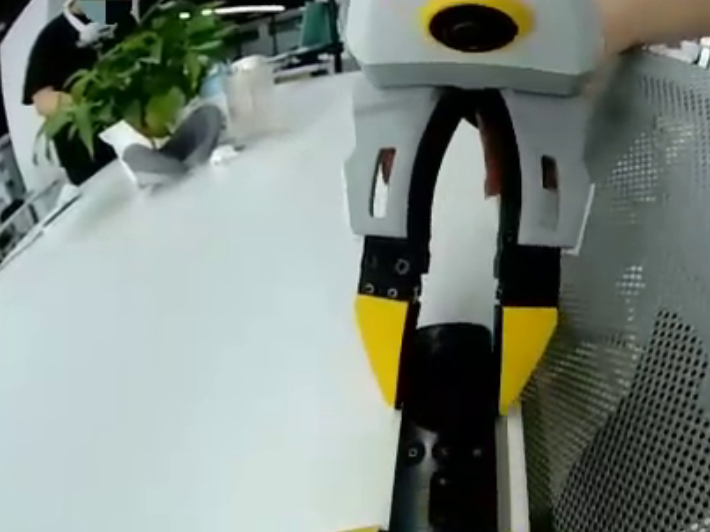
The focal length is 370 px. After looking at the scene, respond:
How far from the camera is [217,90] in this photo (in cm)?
56.5

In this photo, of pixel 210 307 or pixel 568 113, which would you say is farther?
pixel 210 307

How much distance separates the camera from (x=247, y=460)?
146mm

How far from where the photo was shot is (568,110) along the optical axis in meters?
0.11

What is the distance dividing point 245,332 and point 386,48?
0.17 metres

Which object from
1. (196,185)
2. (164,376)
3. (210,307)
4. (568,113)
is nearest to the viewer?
(568,113)

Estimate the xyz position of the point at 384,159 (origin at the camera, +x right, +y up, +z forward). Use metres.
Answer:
(0.009, 0.040, 0.136)

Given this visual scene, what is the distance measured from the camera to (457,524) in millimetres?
93

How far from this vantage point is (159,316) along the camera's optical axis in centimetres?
24.9

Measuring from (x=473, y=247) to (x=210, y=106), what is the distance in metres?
0.53

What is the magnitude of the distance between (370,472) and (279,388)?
0.07 m

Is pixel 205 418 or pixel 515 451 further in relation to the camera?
pixel 205 418

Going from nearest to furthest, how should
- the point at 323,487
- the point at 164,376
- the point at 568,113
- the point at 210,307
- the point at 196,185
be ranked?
the point at 568,113 < the point at 323,487 < the point at 164,376 < the point at 210,307 < the point at 196,185

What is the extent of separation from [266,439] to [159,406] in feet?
0.26

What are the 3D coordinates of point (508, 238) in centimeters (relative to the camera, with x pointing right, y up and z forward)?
(5.3, 1.1, 12.3)

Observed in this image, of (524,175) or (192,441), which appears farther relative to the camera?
(192,441)

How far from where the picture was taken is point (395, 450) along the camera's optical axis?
13.8cm

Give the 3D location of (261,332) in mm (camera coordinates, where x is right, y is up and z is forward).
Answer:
(-55, -36, 212)

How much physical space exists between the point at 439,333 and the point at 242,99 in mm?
529

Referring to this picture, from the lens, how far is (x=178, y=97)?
53.0 centimetres

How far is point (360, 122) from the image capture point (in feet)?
0.43

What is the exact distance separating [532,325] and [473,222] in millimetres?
161

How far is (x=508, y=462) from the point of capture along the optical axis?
4.80 inches
